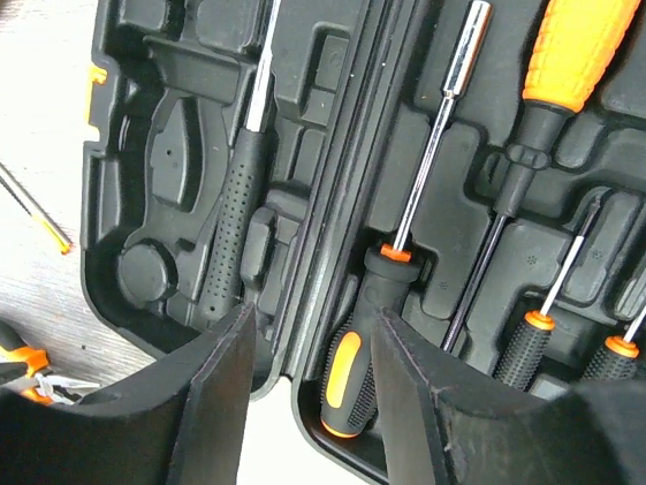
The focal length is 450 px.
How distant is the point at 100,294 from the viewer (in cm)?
27.4

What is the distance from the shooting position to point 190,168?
24.2 centimetres

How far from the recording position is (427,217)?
0.190m

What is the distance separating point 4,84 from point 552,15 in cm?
34.2

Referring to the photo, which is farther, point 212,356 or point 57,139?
point 57,139

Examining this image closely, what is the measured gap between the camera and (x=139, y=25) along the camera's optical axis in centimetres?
22.7

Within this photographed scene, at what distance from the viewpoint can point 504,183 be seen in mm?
174

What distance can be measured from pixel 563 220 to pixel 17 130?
0.347m

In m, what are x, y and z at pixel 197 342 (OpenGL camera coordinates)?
(-0.030, -0.024, -0.107)

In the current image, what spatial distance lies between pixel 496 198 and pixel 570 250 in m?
0.033

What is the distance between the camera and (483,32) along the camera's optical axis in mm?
173

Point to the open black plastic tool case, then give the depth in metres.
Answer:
(165, 199), 0.249 metres

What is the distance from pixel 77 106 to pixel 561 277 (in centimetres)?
29.3

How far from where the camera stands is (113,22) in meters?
0.228

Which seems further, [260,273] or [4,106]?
[4,106]

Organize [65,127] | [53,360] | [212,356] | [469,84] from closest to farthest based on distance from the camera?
1. [212,356]
2. [469,84]
3. [65,127]
4. [53,360]

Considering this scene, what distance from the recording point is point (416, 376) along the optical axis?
0.086 meters

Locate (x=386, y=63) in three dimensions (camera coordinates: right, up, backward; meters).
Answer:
(0.025, 0.069, -0.178)
